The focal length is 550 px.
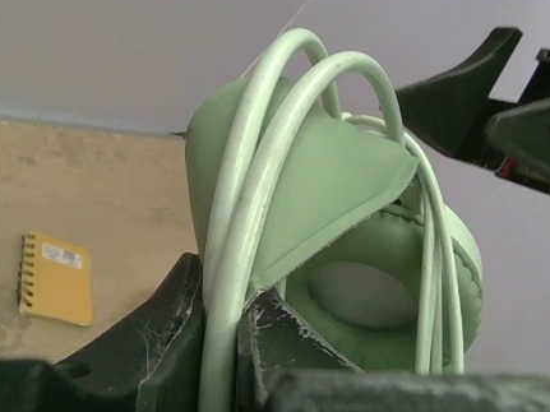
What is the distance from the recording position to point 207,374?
0.096m

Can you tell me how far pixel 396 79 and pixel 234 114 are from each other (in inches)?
31.98

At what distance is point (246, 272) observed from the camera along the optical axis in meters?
0.103

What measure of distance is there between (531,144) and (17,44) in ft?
2.018

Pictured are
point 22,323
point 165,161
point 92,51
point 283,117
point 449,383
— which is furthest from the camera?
point 165,161

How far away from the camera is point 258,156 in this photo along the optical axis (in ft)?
0.367

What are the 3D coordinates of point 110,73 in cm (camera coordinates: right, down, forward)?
(-25.0, -20.1, 80.8)

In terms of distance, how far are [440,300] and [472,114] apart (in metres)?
0.222

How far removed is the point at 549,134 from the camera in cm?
28.2

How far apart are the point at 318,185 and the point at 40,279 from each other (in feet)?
1.762

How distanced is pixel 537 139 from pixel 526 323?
597 millimetres

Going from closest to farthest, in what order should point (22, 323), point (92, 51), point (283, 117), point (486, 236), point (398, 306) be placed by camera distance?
point (283, 117) < point (398, 306) < point (22, 323) < point (92, 51) < point (486, 236)

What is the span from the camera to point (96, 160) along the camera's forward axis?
0.813 meters

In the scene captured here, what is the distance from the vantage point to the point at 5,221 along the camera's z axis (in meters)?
0.614

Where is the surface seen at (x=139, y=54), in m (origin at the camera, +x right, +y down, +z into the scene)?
(-0.206, -0.231, 0.812)

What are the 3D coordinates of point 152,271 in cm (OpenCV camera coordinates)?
(-16.6, 8.7, 74.1)

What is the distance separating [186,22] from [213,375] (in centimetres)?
79.5

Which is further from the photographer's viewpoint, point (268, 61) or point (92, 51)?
point (92, 51)

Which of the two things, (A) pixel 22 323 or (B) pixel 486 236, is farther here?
(B) pixel 486 236

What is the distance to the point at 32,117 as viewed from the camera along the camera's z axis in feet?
2.519

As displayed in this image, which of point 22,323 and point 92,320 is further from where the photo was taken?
point 92,320

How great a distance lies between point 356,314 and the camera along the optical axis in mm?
206

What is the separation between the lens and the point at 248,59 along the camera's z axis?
1000 mm
